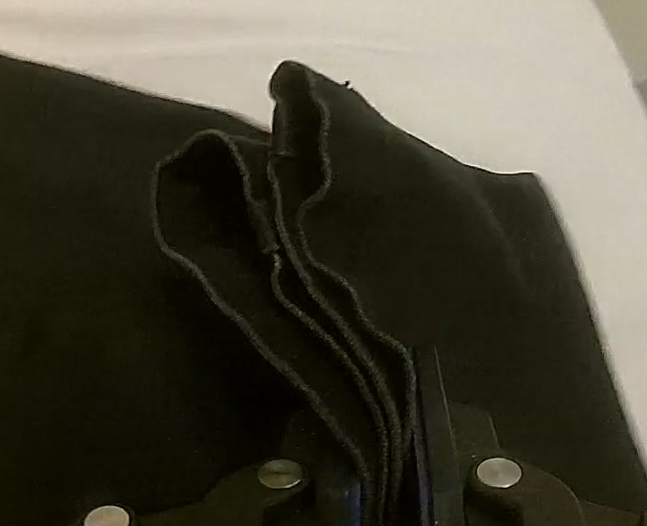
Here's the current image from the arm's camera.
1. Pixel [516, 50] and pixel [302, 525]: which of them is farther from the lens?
The farther one is pixel [516, 50].
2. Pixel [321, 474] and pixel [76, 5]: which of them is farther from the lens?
The farther one is pixel [76, 5].
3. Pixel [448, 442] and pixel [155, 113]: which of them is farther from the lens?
The farther one is pixel [155, 113].
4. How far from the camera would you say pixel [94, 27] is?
22.1 cm, roughly.
